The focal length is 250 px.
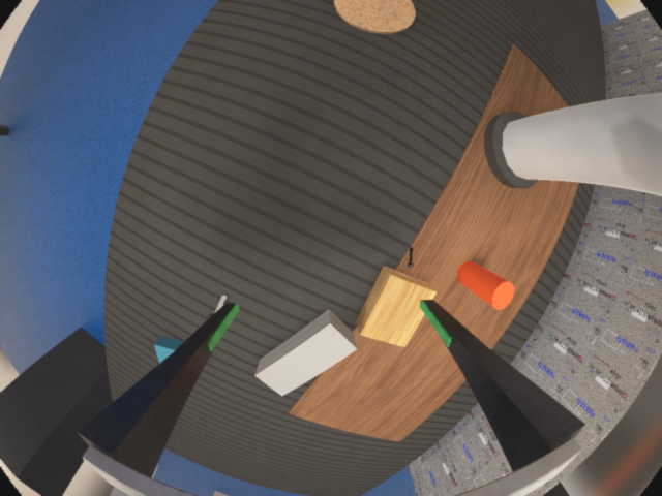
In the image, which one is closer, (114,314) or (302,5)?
(302,5)

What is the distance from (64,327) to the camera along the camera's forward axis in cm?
99.9

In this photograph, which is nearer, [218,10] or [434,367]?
[218,10]

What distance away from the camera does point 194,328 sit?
0.253 meters

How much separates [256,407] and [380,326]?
0.223 meters

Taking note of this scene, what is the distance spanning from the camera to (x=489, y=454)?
0.368 metres

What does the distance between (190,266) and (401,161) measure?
243 mm

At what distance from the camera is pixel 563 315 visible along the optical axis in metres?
0.392

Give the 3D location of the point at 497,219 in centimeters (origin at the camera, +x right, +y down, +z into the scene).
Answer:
(19.1, -3.3, 23.8)

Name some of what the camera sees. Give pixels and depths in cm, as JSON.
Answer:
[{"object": "bolt", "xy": [411, 253], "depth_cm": 23.7}, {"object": "cylinder", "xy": [486, 284], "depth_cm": 19.6}, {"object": "coaster", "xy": [377, 14], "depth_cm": 17.7}, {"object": "block", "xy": [393, 307], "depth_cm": 22.4}]

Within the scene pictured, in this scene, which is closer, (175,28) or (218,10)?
(218,10)

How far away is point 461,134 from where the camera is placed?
8.53 inches

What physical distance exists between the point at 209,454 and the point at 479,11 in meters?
0.857

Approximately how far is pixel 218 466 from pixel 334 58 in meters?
0.710

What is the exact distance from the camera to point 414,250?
0.791 ft

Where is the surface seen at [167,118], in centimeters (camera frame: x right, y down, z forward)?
(-17.5, -13.9, 19.7)

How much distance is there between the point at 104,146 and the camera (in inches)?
30.72

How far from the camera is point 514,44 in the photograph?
18.3 cm
